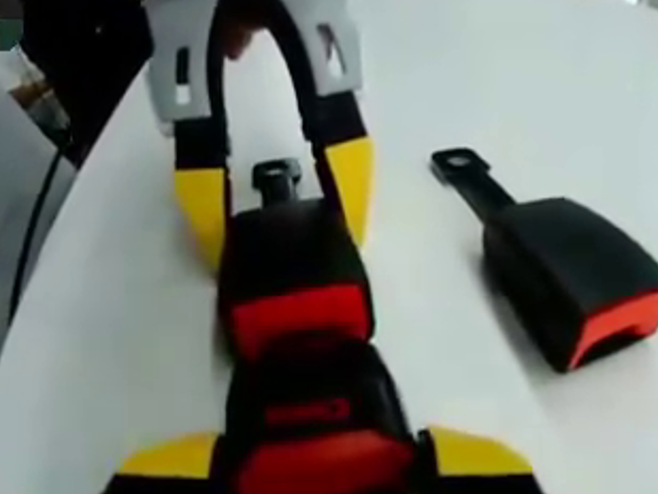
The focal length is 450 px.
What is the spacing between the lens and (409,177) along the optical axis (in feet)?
0.80

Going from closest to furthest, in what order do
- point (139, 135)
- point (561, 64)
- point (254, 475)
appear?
point (254, 475) < point (139, 135) < point (561, 64)

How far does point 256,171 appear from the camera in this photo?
0.26 metres

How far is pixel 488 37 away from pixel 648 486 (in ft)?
1.76

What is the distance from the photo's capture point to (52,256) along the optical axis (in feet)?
0.73

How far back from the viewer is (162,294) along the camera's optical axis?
19.0 cm

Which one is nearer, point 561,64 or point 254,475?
point 254,475

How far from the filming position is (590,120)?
11.50 inches

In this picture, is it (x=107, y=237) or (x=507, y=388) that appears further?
(x=107, y=237)

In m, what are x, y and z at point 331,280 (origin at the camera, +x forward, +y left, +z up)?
(0.141, -0.001, -0.010)

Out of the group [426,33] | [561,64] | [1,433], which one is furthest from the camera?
[426,33]

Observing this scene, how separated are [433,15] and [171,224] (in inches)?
22.86

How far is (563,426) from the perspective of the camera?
4.79 inches

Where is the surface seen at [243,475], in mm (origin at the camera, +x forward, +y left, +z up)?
(99, 20, -56)

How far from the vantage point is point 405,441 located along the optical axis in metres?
0.10

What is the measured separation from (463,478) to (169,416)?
10.1 centimetres

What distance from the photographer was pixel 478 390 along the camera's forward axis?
5.44 inches

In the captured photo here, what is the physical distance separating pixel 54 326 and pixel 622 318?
23.0cm

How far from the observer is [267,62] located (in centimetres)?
47.4

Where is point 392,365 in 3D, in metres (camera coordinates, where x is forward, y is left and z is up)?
(0.151, -0.022, -0.041)

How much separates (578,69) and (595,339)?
383 mm

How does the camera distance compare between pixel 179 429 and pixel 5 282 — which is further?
pixel 5 282

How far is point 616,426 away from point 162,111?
208 mm
